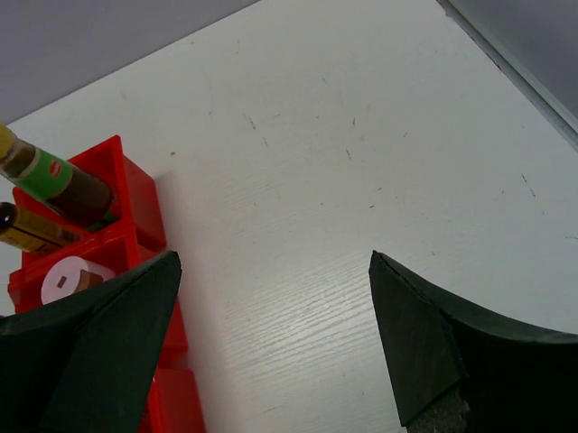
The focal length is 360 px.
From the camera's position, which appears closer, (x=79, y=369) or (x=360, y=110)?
(x=79, y=369)

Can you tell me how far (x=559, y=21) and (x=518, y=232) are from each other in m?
0.231

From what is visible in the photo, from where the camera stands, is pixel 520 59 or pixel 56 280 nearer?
pixel 56 280

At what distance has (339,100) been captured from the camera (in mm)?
427

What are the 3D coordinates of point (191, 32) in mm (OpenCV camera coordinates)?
(-155, -302, 558)

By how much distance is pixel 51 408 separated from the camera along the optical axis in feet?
0.233

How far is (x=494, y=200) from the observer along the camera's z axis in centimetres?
32.8

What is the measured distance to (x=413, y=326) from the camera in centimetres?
9.9

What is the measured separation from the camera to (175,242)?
0.406 meters

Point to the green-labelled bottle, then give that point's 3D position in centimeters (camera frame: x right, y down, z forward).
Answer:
(52, 178), at (-19.6, -3.6, 29.0)

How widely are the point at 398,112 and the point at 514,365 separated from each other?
1.256 ft

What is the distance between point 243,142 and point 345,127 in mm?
126

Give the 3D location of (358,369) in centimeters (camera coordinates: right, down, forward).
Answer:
(5.9, 12.6, 30.1)

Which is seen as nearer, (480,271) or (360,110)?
(480,271)

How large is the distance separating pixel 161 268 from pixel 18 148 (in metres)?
0.223

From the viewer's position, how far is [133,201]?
364 mm

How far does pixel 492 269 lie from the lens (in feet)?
0.998

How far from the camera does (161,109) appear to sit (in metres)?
0.503
